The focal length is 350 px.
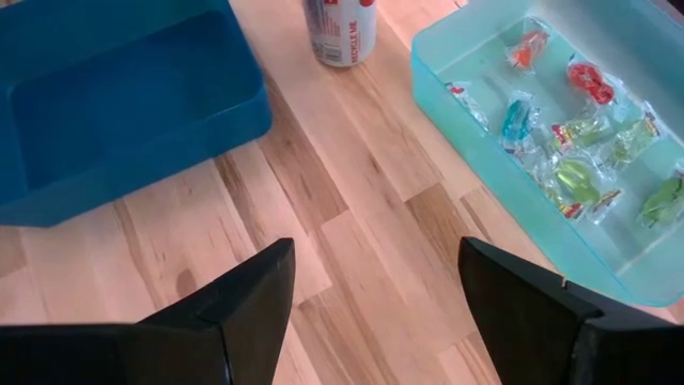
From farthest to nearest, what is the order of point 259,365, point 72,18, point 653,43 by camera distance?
point 72,18, point 653,43, point 259,365

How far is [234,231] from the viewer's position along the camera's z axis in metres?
0.305

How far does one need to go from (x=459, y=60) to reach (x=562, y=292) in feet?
1.061

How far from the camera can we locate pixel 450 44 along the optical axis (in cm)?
32.0

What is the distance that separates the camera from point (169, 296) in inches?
11.43

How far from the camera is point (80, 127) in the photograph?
13.39 inches

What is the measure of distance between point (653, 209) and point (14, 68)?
23.93 inches

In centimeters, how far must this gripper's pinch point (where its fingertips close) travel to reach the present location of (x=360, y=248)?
19.0

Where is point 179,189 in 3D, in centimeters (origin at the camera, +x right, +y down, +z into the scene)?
(-15.7, -0.3, 31.8)

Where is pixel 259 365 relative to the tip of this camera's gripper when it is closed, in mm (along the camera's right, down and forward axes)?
(-30, 19, -33)

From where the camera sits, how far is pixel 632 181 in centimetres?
29.7

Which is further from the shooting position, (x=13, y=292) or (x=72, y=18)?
(x=72, y=18)

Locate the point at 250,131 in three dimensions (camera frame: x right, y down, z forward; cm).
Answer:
(-8.8, -5.6, 31.1)

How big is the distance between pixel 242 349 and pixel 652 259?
348mm

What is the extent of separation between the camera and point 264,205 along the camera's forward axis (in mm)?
311

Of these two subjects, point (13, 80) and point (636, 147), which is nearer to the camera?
point (636, 147)

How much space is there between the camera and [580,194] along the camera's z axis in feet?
0.956

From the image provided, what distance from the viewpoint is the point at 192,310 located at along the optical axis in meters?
0.062

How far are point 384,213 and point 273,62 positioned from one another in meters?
0.194

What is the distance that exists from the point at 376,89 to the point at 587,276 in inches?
9.37

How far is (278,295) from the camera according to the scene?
87 mm

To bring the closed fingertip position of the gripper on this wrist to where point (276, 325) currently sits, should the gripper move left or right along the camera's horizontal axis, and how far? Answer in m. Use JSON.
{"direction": "left", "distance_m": 0.029}

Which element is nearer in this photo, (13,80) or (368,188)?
(368,188)

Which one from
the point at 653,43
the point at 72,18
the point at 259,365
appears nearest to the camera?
the point at 259,365

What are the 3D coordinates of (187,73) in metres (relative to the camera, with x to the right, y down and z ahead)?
(-0.166, -0.124, 0.355)

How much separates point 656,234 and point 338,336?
0.915ft

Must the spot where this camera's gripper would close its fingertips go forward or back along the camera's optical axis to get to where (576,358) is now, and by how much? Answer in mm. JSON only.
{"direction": "back", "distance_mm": 50}
